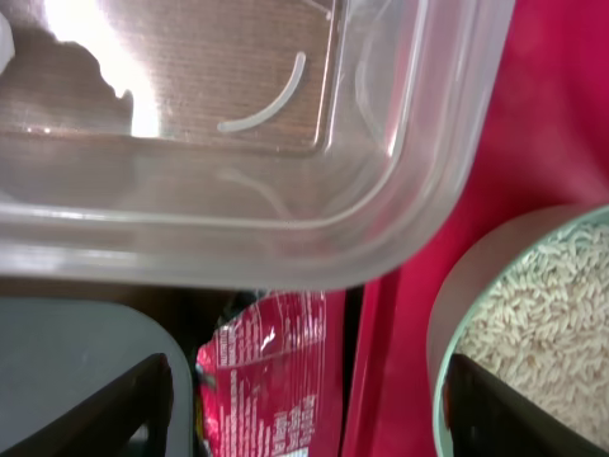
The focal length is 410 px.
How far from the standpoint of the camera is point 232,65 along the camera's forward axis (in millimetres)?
140

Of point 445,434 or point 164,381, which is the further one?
point 445,434

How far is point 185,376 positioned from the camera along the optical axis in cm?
12.3

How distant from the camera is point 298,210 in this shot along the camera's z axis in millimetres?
151

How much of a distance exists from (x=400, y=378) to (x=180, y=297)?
0.303 ft

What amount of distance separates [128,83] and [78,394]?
11.9 centimetres

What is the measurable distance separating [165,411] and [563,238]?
0.140 metres

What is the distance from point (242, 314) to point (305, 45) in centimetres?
9.1

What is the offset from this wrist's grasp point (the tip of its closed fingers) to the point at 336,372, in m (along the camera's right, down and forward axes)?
(0.010, 0.014, 0.042)

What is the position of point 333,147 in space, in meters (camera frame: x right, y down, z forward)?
(0.010, -0.029, 0.146)

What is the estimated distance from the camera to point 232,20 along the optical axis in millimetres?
137

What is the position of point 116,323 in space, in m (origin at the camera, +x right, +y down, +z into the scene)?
(-0.071, 0.036, 0.156)

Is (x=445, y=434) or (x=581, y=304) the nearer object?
(x=445, y=434)

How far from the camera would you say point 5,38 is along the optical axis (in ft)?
0.368

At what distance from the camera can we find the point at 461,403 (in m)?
0.085

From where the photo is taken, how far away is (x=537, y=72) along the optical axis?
141mm

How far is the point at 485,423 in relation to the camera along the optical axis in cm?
7.4

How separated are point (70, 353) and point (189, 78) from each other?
0.367 ft

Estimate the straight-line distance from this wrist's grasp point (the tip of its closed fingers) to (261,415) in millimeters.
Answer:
43

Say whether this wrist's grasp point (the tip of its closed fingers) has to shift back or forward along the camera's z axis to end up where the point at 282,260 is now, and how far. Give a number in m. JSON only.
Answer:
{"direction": "back", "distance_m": 0.040}

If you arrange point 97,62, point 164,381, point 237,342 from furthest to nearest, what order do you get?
point 97,62 → point 237,342 → point 164,381

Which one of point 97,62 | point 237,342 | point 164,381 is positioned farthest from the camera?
point 97,62

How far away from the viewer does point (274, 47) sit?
0.455 ft

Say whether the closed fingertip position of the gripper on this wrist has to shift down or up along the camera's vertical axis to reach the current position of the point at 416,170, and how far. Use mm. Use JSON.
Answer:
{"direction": "up", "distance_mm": 42}

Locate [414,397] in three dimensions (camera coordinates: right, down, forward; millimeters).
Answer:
(45, 69, 167)

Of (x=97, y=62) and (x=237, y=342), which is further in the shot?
(x=97, y=62)
